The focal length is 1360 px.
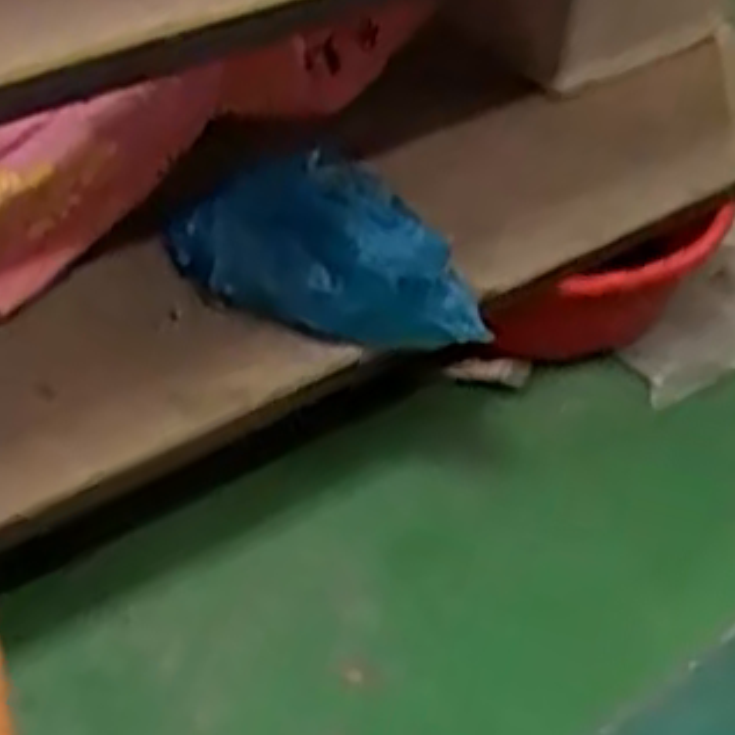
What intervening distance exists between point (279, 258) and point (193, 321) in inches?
3.73

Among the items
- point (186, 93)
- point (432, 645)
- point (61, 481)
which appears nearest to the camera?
point (61, 481)

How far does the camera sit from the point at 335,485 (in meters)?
1.319

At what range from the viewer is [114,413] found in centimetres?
106.5

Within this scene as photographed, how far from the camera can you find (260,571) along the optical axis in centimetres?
127.6

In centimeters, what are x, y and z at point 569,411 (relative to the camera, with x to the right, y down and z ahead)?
(20.7, 4.4, 141.7)

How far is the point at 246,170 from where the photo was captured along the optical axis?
1.223 m

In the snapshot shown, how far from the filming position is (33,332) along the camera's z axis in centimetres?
110.6

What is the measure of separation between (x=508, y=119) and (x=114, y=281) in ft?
1.296

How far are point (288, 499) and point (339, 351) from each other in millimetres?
207

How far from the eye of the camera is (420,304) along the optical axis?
1136 mm

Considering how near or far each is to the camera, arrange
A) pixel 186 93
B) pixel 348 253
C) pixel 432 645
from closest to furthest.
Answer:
pixel 348 253
pixel 432 645
pixel 186 93

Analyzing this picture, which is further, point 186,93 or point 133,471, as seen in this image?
point 186,93

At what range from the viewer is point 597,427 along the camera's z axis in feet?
4.616

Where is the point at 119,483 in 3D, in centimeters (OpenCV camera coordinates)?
(-19.6, 9.1, 108.1)

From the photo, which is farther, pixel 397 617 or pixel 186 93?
pixel 186 93

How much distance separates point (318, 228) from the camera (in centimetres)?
115.1

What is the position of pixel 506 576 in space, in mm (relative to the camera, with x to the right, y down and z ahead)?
(131, 196, 1310)

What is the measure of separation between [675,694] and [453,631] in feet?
3.020

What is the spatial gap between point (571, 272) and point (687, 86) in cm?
31.6

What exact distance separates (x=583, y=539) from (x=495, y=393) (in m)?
0.182

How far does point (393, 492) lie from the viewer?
1.329m

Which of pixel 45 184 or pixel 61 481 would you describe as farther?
pixel 45 184
